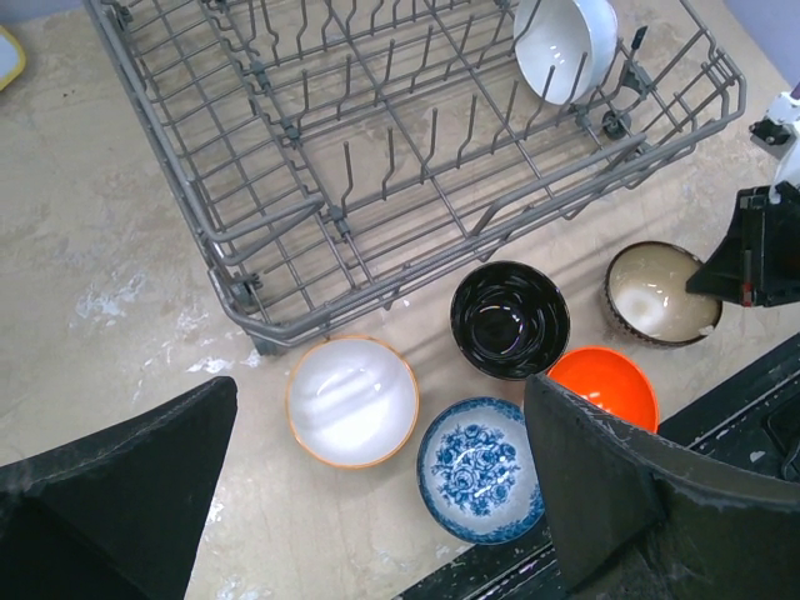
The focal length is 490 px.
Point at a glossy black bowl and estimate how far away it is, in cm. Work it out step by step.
Position in the image: (509, 315)
Endpoints: (455, 339), (564, 300)
Size in the image = √((564 - 455)² + (339 - 300)²) = 116 px
True size ≈ 11.1 cm
Distance = focal length · true size / size in the image = 490 · 11.1 / 116 = 46.9 cm
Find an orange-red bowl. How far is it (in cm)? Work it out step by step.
Position in the image: (598, 374)
Endpoints: (564, 355), (657, 407)
Size in the image = √((657 - 564)² + (407 - 355)²) = 107 px
True size ≈ 9.7 cm
Distance = focal length · true size / size in the image = 490 · 9.7 / 107 = 44.4 cm
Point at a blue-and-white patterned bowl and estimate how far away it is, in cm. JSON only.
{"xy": [476, 471], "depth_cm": 45.2}
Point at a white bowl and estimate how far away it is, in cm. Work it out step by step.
Position in the image: (351, 393)
Endpoints: (286, 403), (418, 403)
Size in the image = 418 - 286 = 132 px
True size ≈ 11.3 cm
Distance = focal length · true size / size in the image = 490 · 11.3 / 132 = 41.9 cm
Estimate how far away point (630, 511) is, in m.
0.08
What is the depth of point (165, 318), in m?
0.46
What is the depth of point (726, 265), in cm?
44.1
